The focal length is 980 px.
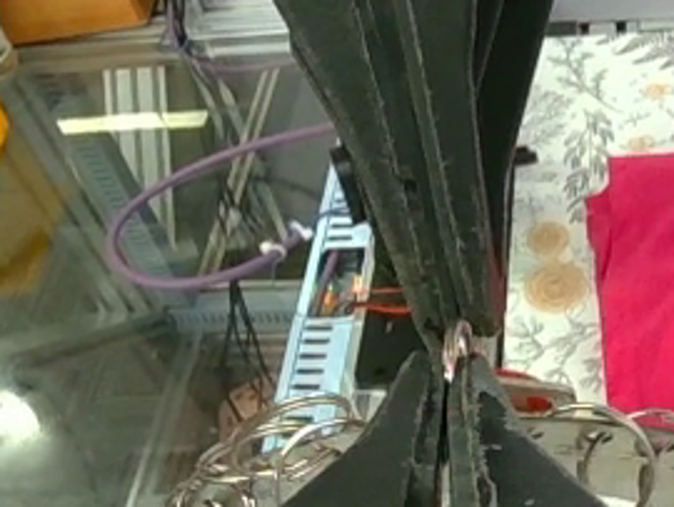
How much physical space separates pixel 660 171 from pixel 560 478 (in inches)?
21.77

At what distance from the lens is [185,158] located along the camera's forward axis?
0.759m

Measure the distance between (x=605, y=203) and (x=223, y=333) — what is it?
0.257 meters

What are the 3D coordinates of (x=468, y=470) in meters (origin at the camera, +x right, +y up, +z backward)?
(0.013, -0.021, -0.096)

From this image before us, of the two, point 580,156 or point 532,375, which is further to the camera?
point 580,156

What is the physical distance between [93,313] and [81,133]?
19.5 centimetres

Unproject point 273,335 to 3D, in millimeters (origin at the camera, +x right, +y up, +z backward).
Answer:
(-39, -52, -626)

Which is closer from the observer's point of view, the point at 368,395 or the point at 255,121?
the point at 368,395

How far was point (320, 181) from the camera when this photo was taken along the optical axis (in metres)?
0.714

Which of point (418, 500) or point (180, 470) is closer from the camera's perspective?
point (418, 500)

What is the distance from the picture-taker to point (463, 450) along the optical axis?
0.102 metres

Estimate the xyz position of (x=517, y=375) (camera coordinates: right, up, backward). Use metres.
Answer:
(0.105, -0.071, -0.558)

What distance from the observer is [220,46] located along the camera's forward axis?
85.2 cm

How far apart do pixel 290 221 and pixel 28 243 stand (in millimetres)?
194

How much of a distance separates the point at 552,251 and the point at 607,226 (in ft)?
0.133

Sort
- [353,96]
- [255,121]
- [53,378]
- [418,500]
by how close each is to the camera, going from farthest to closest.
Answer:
1. [255,121]
2. [53,378]
3. [353,96]
4. [418,500]

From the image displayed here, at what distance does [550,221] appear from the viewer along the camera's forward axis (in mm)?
634

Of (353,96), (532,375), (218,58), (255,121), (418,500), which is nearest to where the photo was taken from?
(418,500)

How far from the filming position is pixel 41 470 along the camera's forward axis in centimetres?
59.8

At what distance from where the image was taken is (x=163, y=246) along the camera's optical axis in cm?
70.3

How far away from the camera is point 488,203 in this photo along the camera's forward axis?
0.165 metres

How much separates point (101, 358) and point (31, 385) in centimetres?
4.6

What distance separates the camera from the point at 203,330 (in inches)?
25.24
